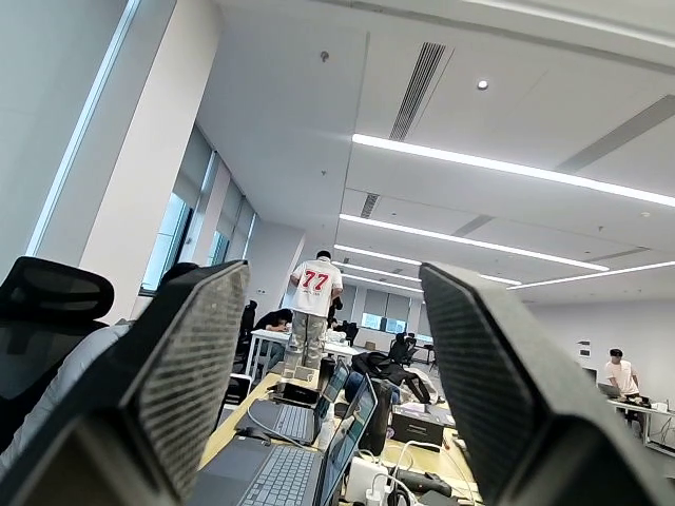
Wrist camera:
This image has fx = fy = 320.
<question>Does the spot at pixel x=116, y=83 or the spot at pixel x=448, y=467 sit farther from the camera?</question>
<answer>spot at pixel x=116, y=83</answer>
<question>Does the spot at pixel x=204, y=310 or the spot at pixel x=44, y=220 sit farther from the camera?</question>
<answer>spot at pixel x=44, y=220</answer>
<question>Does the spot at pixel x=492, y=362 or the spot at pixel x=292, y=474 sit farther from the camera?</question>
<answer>spot at pixel x=292, y=474</answer>
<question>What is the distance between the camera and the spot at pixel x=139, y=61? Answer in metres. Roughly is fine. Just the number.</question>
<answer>1.40</answer>
